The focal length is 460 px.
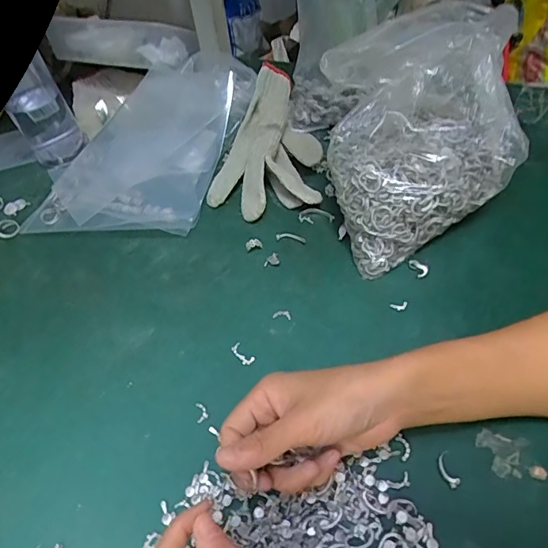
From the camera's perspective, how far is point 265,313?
412 millimetres

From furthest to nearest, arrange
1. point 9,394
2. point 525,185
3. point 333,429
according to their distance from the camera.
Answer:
1. point 525,185
2. point 9,394
3. point 333,429

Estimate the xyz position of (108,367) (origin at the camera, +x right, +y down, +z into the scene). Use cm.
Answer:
(-14.1, 7.9, 39.5)

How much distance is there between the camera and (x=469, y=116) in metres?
0.403

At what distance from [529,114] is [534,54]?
90.5cm

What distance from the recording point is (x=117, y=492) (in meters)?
0.331

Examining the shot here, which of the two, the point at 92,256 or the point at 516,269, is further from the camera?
the point at 92,256

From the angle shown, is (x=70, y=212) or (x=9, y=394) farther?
(x=70, y=212)

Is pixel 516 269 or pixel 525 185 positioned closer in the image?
pixel 516 269

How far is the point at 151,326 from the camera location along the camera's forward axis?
0.416 m

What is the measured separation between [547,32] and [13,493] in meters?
1.538

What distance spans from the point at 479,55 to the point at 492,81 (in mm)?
25

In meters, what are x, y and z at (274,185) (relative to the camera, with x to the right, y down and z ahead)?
(0.000, -0.096, 0.503)

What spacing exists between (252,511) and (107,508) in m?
0.104

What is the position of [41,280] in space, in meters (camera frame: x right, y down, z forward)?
(-0.229, 0.007, 0.458)

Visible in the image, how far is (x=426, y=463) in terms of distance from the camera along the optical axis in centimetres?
32.0

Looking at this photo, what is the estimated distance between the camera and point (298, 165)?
1.688 feet

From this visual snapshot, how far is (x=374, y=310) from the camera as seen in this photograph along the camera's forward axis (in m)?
0.404

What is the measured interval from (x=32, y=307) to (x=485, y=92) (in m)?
0.442

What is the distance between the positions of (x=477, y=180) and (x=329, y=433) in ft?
0.863

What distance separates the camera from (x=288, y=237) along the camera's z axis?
462mm

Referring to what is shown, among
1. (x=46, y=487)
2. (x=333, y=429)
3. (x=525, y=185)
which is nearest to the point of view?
(x=333, y=429)

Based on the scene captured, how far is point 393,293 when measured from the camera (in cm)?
41.0
